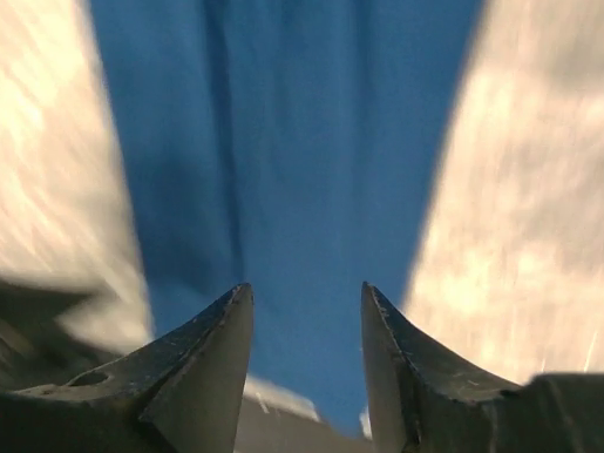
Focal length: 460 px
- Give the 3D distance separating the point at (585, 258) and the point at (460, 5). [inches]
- I get 5.5 in.
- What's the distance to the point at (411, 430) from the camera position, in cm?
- Approximately 6.3 cm.
